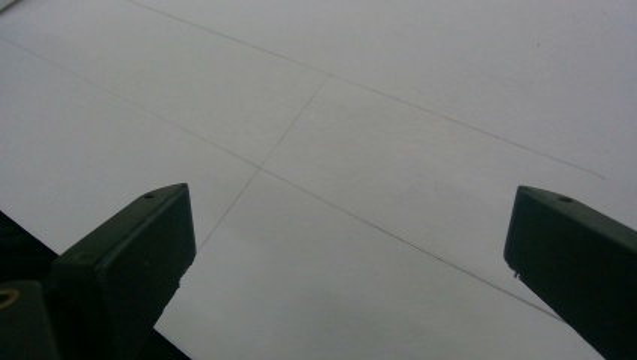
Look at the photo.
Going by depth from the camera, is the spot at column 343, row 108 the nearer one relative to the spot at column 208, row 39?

yes

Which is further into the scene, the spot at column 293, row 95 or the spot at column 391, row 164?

The spot at column 293, row 95 lies farther out.

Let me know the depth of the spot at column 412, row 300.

Roughly 17.2 cm.

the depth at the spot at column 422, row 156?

Around 21.0 cm.

